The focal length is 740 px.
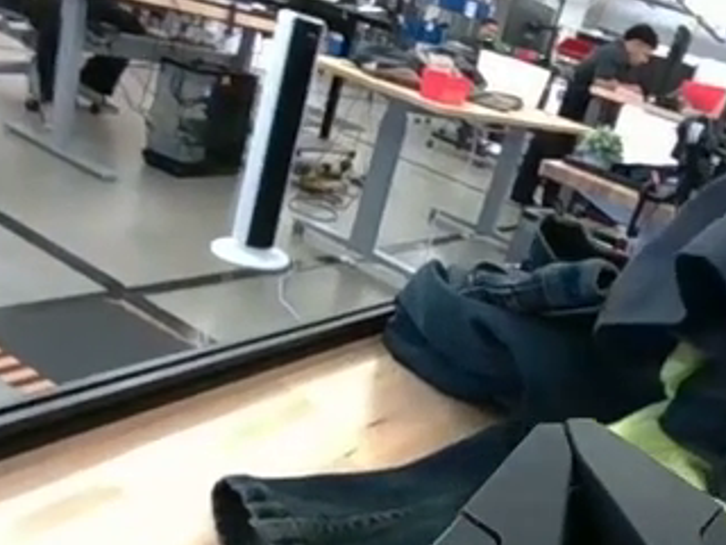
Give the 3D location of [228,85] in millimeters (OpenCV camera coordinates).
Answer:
(-653, -932, 3930)

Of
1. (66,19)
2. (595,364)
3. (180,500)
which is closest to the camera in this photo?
(180,500)

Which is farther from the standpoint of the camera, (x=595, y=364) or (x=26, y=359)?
(x=26, y=359)

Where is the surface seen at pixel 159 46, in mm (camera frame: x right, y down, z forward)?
(-981, -1114, 3959)

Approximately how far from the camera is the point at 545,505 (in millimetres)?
72

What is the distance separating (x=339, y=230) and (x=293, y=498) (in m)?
3.368

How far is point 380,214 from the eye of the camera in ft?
11.349

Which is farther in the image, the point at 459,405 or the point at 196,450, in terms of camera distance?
the point at 459,405

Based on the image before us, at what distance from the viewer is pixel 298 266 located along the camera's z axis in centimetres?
327.3

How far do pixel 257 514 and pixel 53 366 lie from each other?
1.873m

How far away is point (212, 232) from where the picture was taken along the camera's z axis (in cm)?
339.1

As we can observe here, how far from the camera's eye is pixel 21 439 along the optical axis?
40.2 centimetres

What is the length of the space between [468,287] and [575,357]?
0.101 meters

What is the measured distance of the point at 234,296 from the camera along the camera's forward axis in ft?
9.221

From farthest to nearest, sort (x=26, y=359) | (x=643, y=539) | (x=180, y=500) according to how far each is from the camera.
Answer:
(x=26, y=359), (x=180, y=500), (x=643, y=539)

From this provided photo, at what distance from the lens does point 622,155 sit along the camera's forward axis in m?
2.490

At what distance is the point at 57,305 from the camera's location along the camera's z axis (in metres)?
2.419

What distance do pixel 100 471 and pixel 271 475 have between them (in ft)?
0.289

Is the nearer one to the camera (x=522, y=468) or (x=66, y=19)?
(x=522, y=468)

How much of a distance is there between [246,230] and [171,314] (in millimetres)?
740

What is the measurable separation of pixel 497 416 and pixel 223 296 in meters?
2.302

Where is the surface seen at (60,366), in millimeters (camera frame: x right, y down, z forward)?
(-782, 253, 2080)

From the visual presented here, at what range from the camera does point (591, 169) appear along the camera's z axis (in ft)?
8.018
